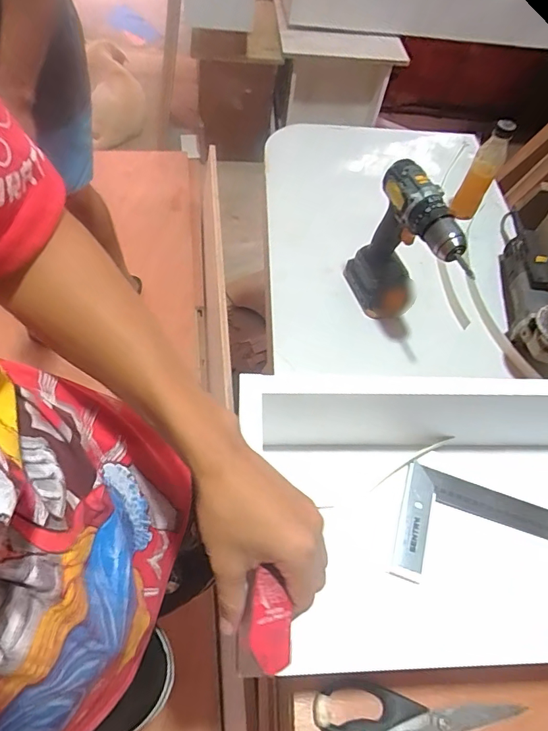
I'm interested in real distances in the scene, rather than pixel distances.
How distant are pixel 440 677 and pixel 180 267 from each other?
145.2 centimetres

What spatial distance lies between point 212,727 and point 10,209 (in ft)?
3.778

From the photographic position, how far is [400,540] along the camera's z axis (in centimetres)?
51.3

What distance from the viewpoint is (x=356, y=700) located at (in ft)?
1.504

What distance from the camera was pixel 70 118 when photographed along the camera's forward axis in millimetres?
943

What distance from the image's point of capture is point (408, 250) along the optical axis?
2.592 feet

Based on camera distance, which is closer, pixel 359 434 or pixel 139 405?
pixel 139 405

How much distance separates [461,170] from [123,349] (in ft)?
3.875

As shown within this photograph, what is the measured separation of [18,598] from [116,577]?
9.6 centimetres

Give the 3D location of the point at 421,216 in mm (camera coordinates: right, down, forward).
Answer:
(192, -194, 586)

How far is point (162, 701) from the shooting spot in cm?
57.8

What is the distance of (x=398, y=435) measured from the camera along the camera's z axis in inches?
22.39

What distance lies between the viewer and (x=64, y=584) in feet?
0.934

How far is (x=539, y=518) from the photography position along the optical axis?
55.3 cm

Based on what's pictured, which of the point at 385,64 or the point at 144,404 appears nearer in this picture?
the point at 144,404

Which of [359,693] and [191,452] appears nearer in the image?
[191,452]

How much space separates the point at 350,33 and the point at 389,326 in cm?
185.4

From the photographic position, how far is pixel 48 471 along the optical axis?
0.996 feet

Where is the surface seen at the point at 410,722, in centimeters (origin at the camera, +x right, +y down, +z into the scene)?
(13.5, 35.4, 44.7)

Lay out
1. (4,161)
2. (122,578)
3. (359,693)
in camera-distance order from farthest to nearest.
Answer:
(359,693) > (122,578) > (4,161)

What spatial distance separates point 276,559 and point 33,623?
0.154 m

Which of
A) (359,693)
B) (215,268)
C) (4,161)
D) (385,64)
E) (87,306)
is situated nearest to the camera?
(4,161)

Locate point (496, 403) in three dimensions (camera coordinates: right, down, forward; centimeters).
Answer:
(24.3, 4.1, 49.0)
